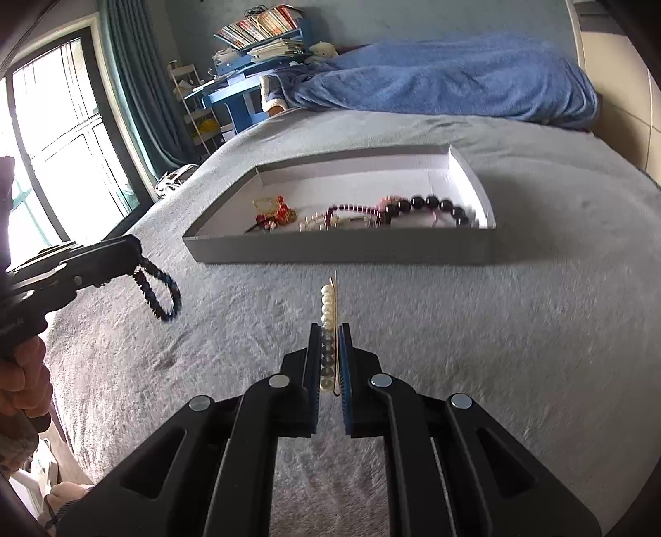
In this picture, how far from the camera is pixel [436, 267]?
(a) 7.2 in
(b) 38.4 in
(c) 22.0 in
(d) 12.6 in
(a) 7.2 in
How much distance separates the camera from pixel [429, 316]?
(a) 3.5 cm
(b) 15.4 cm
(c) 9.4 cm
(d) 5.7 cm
(b) 15.4 cm
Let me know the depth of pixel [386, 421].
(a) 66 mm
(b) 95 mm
(a) 66 mm
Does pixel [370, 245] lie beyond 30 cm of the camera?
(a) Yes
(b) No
(b) No
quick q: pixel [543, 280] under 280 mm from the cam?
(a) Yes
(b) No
(a) Yes
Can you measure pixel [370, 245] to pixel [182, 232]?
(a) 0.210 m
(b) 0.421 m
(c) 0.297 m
(c) 0.297 m
